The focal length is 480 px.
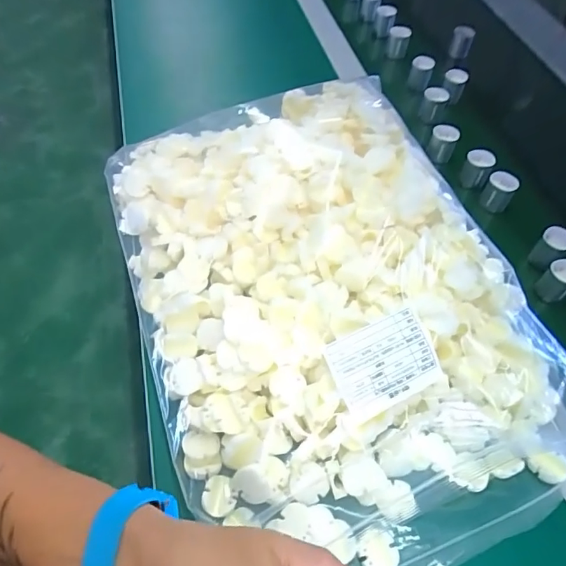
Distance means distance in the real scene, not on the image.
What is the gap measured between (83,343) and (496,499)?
3.909 ft

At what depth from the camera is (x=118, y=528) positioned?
0.755 ft

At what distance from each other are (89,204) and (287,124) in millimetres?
1350

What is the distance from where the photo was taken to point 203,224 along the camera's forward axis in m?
0.44

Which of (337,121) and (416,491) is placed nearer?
(416,491)

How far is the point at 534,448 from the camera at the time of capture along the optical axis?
1.204ft

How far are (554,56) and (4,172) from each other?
1890mm

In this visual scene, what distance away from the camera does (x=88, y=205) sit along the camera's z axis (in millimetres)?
1645

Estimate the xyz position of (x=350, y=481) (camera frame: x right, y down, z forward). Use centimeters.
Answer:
(4.6, 13.8, 33.4)

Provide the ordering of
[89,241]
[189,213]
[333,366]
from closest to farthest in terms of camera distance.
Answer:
[333,366], [189,213], [89,241]

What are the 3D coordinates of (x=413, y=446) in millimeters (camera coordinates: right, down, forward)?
(98, 123, 364)

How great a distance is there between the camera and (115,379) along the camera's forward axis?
1203mm

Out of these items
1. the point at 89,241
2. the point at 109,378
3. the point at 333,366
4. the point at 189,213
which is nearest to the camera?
the point at 333,366

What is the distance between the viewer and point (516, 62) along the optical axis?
151.8 cm

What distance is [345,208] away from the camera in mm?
411

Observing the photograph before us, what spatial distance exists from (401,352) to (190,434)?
168 millimetres

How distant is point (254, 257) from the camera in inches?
16.71

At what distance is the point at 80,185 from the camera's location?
1686mm

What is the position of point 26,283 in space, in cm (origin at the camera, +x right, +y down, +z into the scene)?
(-78.3, 0.1, 147.2)

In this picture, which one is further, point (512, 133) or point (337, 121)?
point (512, 133)

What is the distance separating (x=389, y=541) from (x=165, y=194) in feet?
1.14

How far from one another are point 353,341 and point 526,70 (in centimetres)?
155.5
